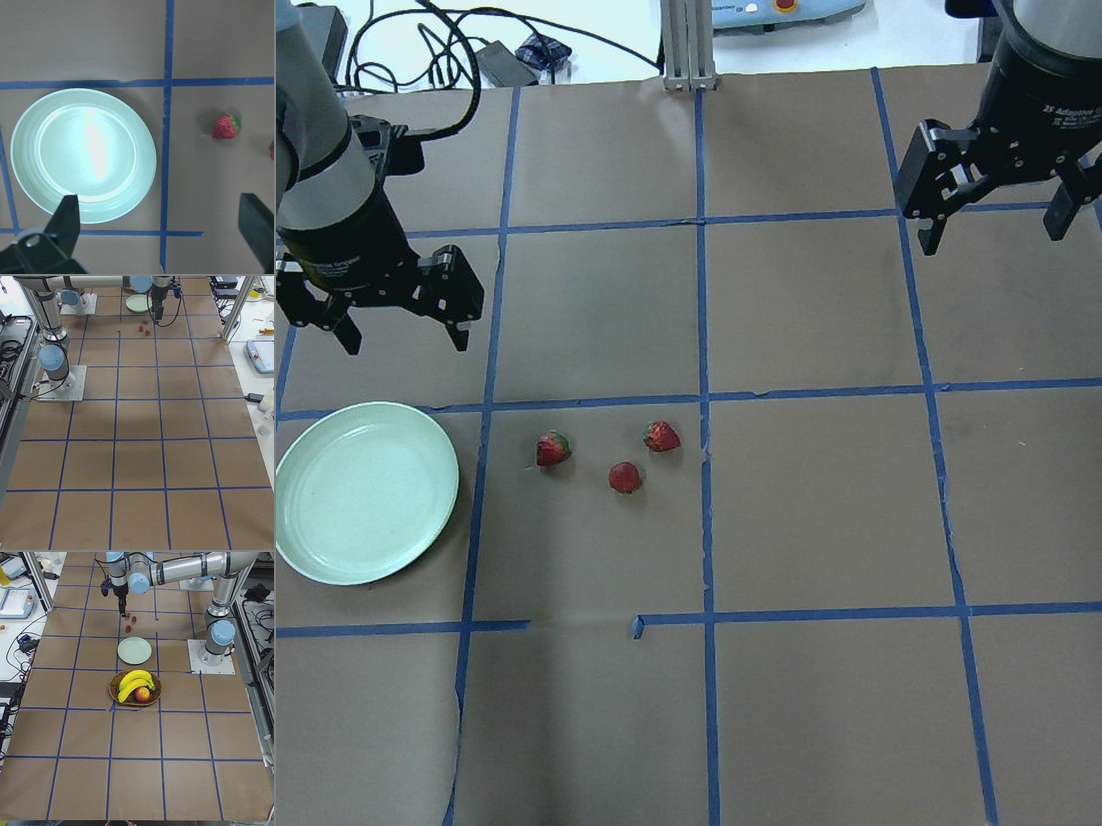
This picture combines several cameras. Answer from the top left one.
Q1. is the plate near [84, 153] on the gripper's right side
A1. no

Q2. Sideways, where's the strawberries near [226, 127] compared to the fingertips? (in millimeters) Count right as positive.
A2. 93

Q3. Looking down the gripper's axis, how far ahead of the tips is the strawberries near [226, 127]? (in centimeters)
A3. 18.1

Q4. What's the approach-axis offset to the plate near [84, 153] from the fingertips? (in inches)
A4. 8.3

